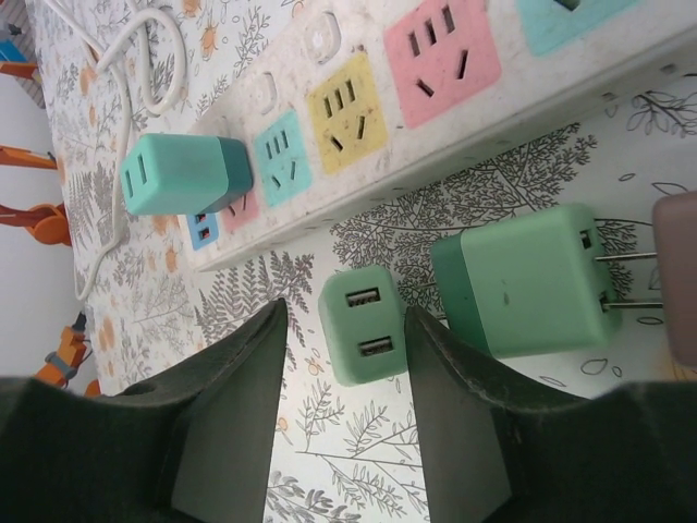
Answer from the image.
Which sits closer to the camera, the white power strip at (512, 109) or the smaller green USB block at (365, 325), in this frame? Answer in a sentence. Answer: Out of the white power strip at (512, 109) and the smaller green USB block at (365, 325), closest to the camera is the white power strip.
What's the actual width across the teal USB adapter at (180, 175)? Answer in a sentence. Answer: A gripper closing on the teal USB adapter at (180, 175) needs an opening of about 5.8 centimetres.
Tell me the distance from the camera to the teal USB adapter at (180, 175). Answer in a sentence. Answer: The distance between the lens and the teal USB adapter at (180, 175) is 17.6 centimetres.
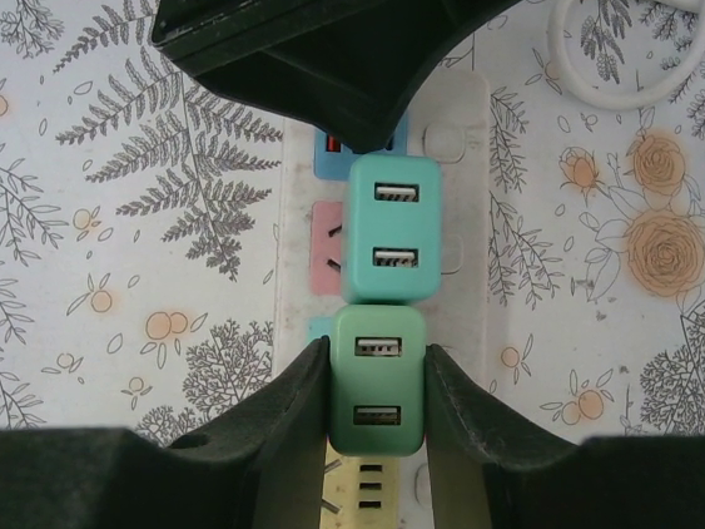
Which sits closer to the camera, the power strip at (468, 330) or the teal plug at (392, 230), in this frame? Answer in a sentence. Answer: Out of the power strip at (468, 330) and the teal plug at (392, 230), closest to the camera is the teal plug.
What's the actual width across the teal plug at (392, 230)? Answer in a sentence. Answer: A gripper closing on the teal plug at (392, 230) needs an opening of about 2.6 centimetres.
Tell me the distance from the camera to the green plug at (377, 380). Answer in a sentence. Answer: The distance between the lens and the green plug at (377, 380) is 12.9 centimetres.
